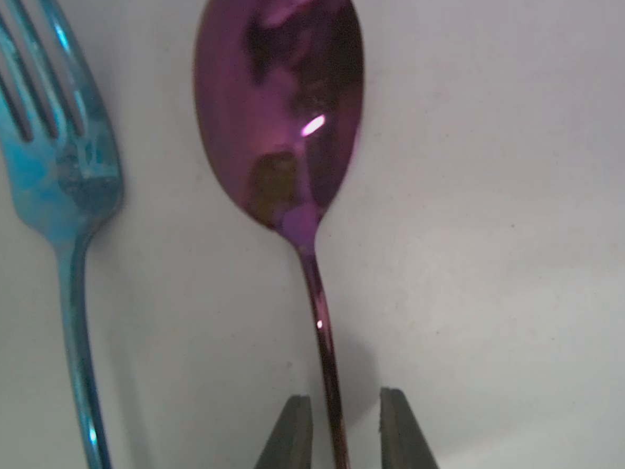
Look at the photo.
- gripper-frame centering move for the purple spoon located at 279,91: Left by 0.8 centimetres, then up by 7.5 centimetres
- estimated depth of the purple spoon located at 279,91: 7.0 centimetres
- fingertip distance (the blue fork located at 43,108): 9.3 centimetres
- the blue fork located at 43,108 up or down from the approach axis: Up
